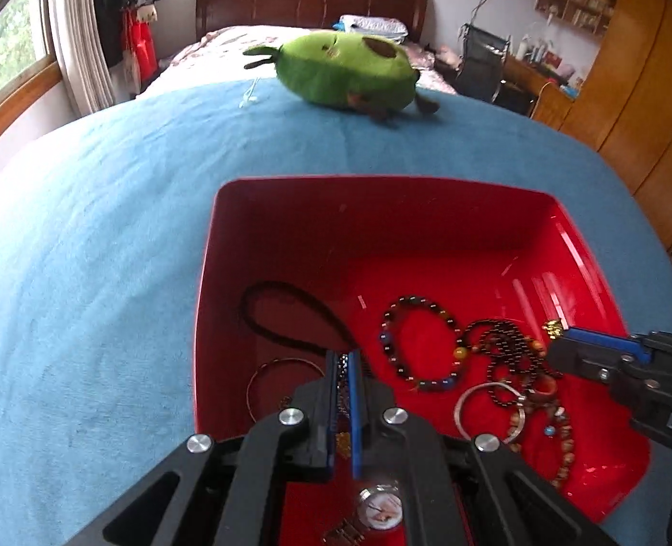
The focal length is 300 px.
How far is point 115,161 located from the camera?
0.871 feet

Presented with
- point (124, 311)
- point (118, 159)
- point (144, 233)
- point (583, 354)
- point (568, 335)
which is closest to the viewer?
point (583, 354)

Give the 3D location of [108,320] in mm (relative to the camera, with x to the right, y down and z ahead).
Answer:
(-165, 32, 164)

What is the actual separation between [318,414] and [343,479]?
0.086 m

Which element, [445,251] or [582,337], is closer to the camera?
[582,337]

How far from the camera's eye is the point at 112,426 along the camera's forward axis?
0.415 ft

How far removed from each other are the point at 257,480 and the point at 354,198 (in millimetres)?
157

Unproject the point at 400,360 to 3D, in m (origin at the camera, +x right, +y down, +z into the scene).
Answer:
(0.039, 0.053, 0.172)

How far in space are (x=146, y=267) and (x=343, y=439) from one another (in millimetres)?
183

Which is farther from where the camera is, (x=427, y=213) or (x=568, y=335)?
(x=427, y=213)

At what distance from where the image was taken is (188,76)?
1.166 meters

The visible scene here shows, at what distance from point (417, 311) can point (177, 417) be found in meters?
0.169

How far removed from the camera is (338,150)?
28.3cm

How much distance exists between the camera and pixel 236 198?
0.156 meters

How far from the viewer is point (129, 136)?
0.297 meters

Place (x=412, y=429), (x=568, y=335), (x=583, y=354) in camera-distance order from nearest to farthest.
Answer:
(x=412, y=429)
(x=583, y=354)
(x=568, y=335)

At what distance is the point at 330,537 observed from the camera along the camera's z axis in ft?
0.354

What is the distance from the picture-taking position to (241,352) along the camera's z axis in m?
0.162

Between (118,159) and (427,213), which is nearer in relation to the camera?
(427,213)

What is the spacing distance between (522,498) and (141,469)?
187mm

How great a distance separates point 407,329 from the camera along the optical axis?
7.38 inches

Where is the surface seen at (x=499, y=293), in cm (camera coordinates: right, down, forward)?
(13.2, 1.5, 21.1)

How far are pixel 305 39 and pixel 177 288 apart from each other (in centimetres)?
31.3
